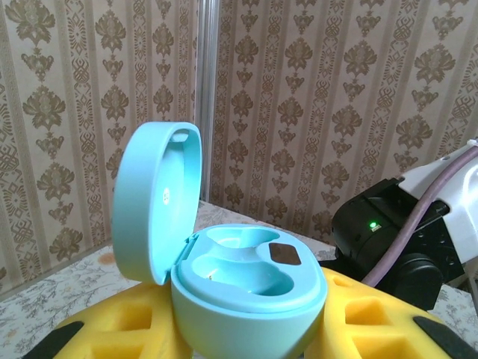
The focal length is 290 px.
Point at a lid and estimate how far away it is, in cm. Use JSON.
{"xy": [153, 202], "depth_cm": 5.7}
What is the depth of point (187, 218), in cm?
10.2
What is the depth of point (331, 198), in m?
0.746
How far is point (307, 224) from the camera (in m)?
0.802
